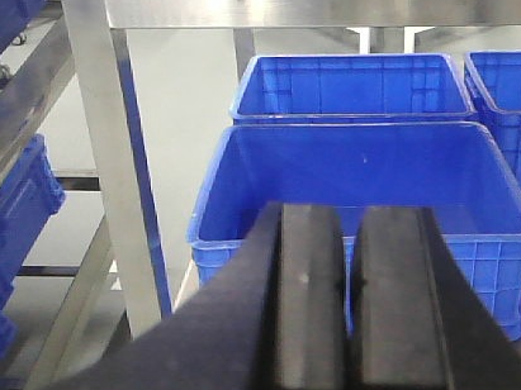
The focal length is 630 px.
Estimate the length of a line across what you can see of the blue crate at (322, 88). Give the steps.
Real size ~ 42.7 cm
Endpoints: (238, 90), (462, 87)
Apparent size = sqrt((462 - 238)**2 + (90 - 87)**2) = 224 px
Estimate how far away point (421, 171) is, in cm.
106.7
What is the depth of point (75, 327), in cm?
113.4
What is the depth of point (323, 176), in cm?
106.4
